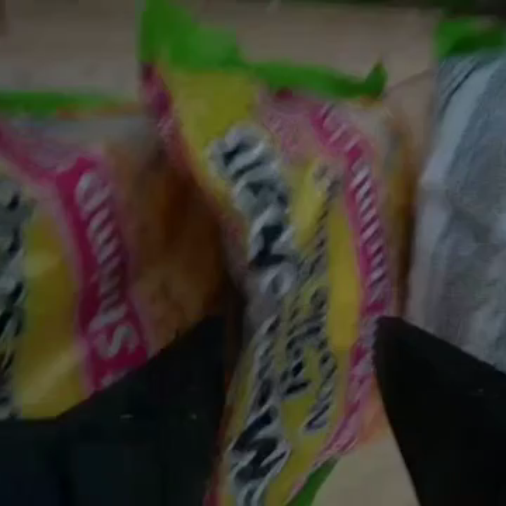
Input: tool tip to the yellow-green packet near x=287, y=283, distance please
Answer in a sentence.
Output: The straight-line distance between the gripper tips and the yellow-green packet near x=287, y=283 is 0.014 meters.
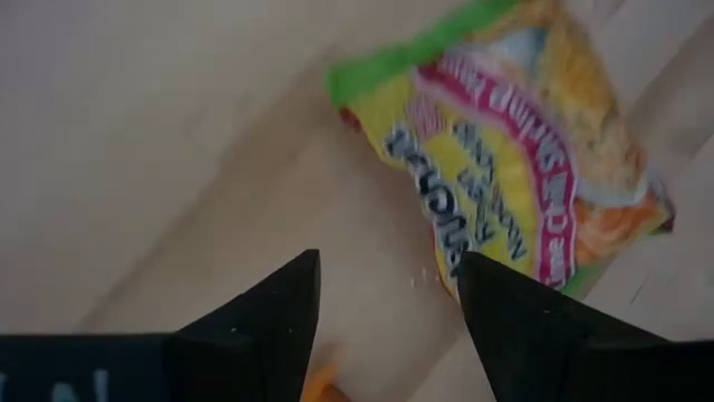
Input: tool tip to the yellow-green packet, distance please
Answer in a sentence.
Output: The straight-line distance between the gripper tips and the yellow-green packet is 0.069 meters.
